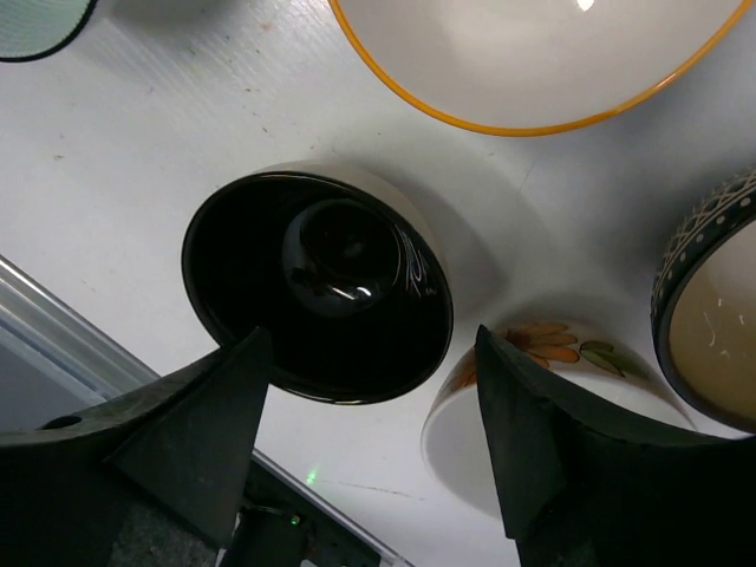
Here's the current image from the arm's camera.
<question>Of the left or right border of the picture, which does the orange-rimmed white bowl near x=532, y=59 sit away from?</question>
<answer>left</answer>
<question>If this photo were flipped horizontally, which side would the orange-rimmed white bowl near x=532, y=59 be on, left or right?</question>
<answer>left</answer>
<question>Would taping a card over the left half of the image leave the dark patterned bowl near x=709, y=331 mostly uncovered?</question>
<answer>yes</answer>
